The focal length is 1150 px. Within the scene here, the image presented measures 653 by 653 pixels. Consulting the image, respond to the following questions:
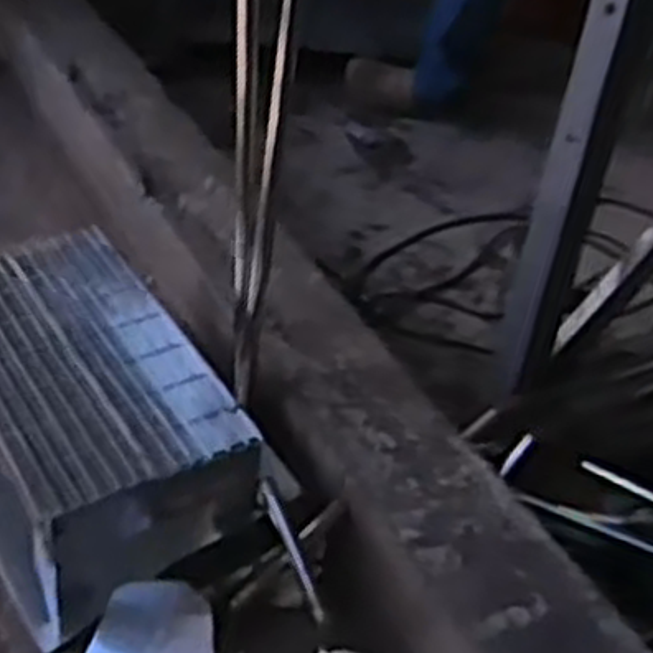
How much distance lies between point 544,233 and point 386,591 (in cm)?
49.0

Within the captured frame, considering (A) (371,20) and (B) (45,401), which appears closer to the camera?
(B) (45,401)

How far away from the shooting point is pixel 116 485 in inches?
40.84

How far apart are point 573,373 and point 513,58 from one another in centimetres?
107.2

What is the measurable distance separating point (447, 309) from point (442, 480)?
826mm

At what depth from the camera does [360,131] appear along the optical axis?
243.8 cm

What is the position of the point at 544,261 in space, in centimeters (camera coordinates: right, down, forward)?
(26.4, -8.2, 144.1)

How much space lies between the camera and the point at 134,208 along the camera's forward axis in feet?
5.056

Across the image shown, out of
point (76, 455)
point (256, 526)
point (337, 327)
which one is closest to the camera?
point (76, 455)

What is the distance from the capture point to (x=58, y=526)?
3.443 feet

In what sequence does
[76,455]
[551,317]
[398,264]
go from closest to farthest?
[76,455] < [551,317] < [398,264]

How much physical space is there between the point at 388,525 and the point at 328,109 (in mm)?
1285

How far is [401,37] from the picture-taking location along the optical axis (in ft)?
7.739

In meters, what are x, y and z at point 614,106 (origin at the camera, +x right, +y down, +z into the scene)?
(0.321, -0.248, 1.316)

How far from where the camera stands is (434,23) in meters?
2.227

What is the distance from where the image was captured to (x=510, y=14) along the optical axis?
2446 millimetres

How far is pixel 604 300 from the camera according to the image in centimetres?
162.1

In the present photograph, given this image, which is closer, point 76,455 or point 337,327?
point 76,455

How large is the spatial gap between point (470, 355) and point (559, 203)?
1.885 ft

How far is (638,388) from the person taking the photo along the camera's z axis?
5.252 ft

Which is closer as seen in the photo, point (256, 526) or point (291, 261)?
point (256, 526)

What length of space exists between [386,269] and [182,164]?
0.576 metres

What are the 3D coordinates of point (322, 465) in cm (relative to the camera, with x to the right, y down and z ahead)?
(-0.6, 14.4, 123.9)
